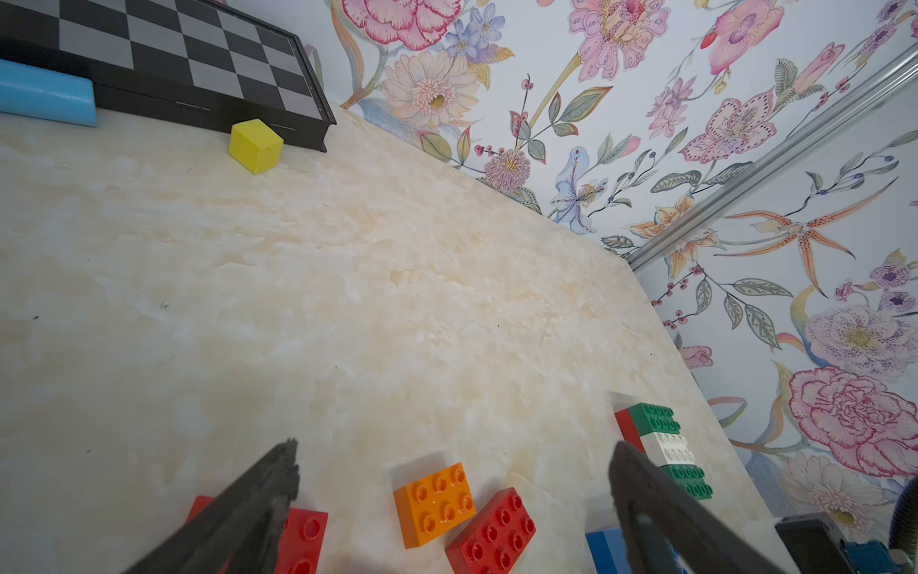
As seen from the wrist camera, should the red studded plastic brick @ 486,551 be pushed left or right so that it lines up with the gripper?
Answer: left
Moving left or right — which one takes the gripper away from the orange brick @ 435,503?
Answer: right
So the gripper's too far from the red studded plastic brick @ 486,551 — which way should it move in the image, up or down?
Answer: down
would the gripper's fingertips end up beyond the orange brick @ 435,503 after going 4 cm forward? Answer yes or no.
Answer: no
